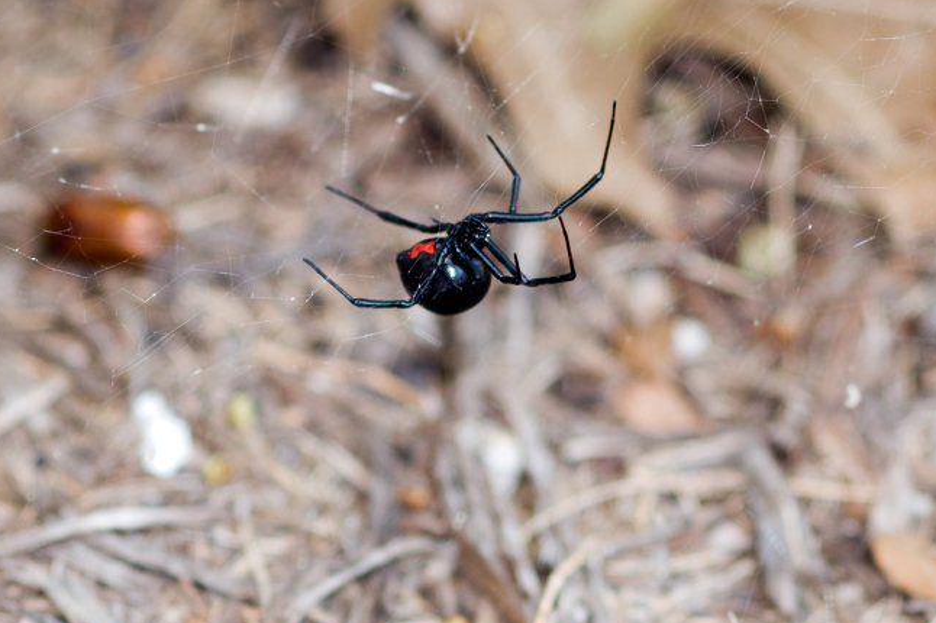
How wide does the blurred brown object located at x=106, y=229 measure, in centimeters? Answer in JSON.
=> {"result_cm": 0.9}
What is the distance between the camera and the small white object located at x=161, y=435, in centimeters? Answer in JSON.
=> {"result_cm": 9.0}
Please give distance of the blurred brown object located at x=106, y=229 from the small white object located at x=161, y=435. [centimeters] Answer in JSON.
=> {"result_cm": 2.9}
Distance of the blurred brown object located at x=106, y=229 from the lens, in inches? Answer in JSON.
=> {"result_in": 4.0}
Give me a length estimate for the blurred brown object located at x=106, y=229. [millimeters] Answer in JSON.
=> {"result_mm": 16}
